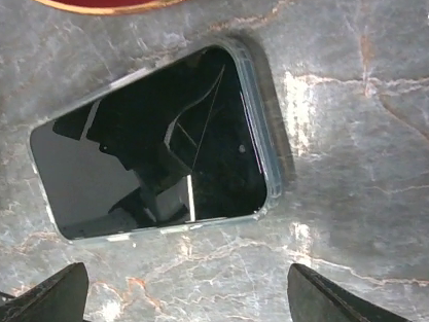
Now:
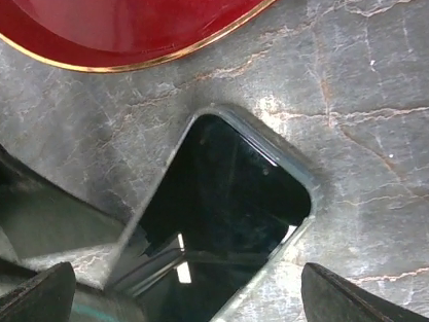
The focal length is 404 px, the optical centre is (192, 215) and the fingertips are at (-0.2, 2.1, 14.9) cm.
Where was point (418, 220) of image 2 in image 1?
out of view
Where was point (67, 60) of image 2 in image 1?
[66, 0]
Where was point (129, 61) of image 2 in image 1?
[132, 2]
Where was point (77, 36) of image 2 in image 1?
out of view
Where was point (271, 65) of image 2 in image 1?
[300, 15]
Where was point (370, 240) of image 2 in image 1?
[401, 236]
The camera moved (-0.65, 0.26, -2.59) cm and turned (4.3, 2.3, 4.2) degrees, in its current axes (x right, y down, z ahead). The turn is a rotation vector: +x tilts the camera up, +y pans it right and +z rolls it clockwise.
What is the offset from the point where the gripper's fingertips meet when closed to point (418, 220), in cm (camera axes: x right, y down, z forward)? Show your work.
In image 1: out of view, so can't triangulate
Depth by eye ≈ 16.3 cm
Right of the camera = (x - centre x) · depth / focal length = (418 - 192) · 16.3 / 404 = 9.1 cm
Down from the camera = (y - centre y) · depth / focal length = (220 - 215) · 16.3 / 404 = 0.2 cm
Offset = (right, down, depth) - fingertips = (9.1, 0.2, 16.3) - (-0.2, 2.1, 14.9) = (9.3, -1.9, 1.4) cm
Between the fingers? no
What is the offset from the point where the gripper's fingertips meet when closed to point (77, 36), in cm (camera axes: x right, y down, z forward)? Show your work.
In image 1: out of view, so can't triangulate
Depth by eye ≈ 21.7 cm
Right of the camera = (x - centre x) · depth / focal length = (77 - 192) · 21.7 / 404 = -6.2 cm
Down from the camera = (y - centre y) · depth / focal length = (36 - 215) · 21.7 / 404 = -9.6 cm
Offset = (right, down, depth) - fingertips = (-6.2, -9.6, 21.7) - (-0.2, 2.1, 14.9) = (-6.0, -11.7, 6.8) cm
Between the fingers? no
